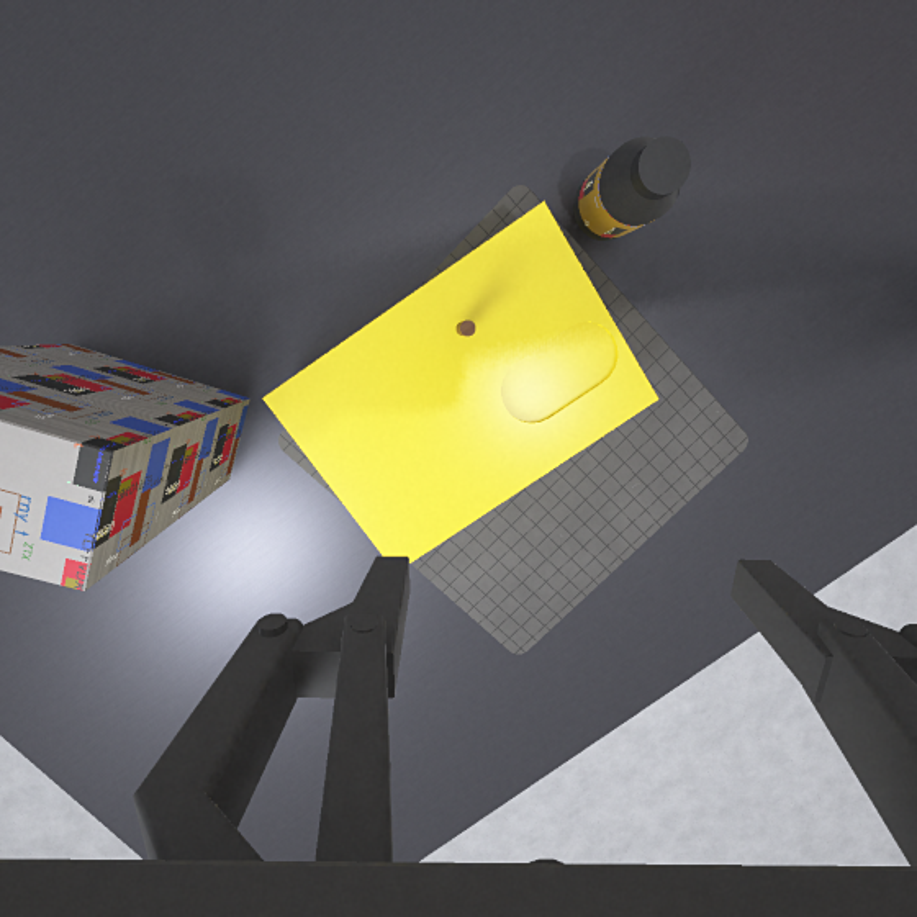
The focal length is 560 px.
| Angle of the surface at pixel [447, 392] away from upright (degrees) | 90 degrees |
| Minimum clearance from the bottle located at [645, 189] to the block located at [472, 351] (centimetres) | 3 cm |
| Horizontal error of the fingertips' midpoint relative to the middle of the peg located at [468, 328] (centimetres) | 5 cm |
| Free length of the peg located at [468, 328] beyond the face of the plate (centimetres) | 4 cm |
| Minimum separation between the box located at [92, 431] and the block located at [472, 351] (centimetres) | 3 cm |
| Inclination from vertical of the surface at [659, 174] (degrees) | 90 degrees |
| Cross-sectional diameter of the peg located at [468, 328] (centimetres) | 1 cm |
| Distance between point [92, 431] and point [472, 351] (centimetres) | 21 cm |
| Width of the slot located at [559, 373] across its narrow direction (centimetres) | 4 cm |
